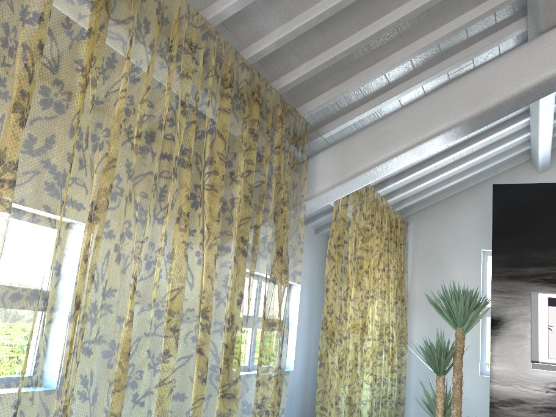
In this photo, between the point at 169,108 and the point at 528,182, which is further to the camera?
the point at 169,108

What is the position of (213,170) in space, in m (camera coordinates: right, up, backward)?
(-1.33, 0.78, -11.14)

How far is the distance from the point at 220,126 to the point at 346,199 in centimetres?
501

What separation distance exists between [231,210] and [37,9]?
11.9 feet

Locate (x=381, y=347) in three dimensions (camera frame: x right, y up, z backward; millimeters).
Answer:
(3181, -4274, -16734)

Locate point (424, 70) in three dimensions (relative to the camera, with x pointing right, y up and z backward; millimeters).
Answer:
(1091, 1028, -4040)

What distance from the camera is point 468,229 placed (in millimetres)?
6642

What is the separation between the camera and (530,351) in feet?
15.0

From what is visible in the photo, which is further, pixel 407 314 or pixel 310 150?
pixel 407 314

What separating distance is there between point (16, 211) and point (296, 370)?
13.1 feet

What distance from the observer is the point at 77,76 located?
7.09m

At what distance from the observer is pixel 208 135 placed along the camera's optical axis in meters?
6.71

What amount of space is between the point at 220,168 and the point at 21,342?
629 centimetres

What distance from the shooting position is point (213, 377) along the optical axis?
7.27 m

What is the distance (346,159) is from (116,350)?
4.09 meters

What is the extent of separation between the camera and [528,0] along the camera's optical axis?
3.50 meters

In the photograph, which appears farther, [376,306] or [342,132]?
[376,306]

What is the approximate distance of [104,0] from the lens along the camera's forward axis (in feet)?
38.3

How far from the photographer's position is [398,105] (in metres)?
4.39

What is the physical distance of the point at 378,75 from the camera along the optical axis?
3.78 m

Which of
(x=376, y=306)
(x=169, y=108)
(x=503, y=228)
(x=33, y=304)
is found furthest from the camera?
(x=376, y=306)

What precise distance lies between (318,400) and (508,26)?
9.40 m

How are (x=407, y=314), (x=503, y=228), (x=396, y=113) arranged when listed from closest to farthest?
(x=396, y=113), (x=503, y=228), (x=407, y=314)
